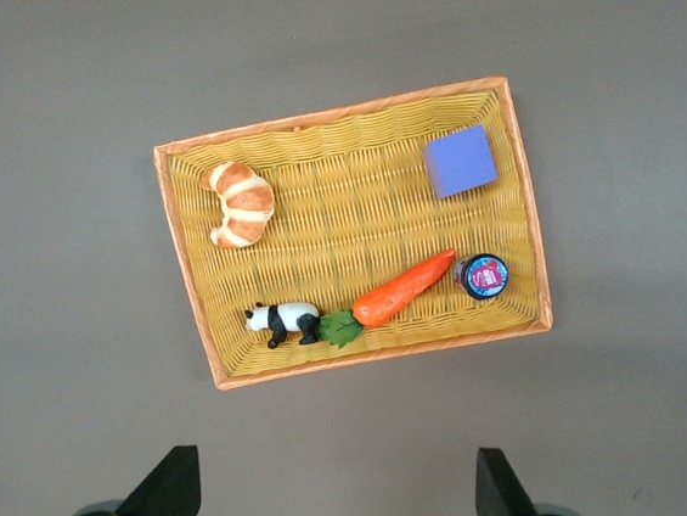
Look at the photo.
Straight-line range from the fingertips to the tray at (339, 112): 43 centimeters.
